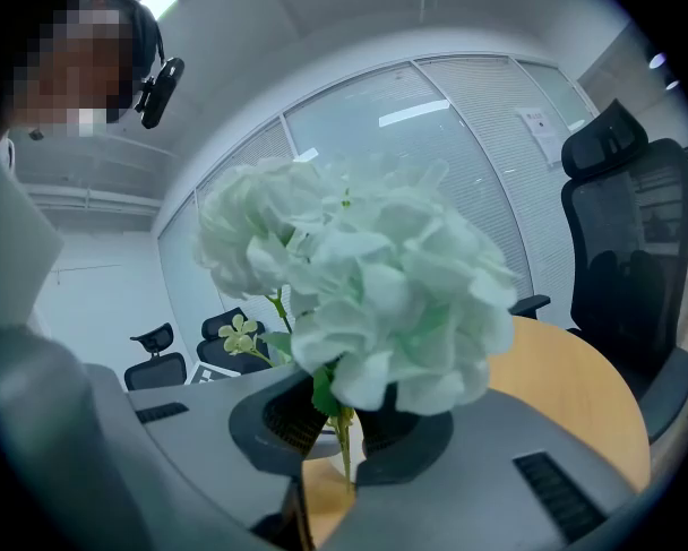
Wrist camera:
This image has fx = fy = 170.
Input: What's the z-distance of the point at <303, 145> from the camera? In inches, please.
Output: 37.2
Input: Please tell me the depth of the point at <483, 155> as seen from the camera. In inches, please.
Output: 27.3
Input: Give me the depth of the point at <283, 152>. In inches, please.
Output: 38.6
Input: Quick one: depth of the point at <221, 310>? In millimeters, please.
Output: 1238
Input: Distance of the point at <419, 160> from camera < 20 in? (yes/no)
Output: No
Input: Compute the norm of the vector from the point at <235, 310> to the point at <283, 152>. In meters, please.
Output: 1.166
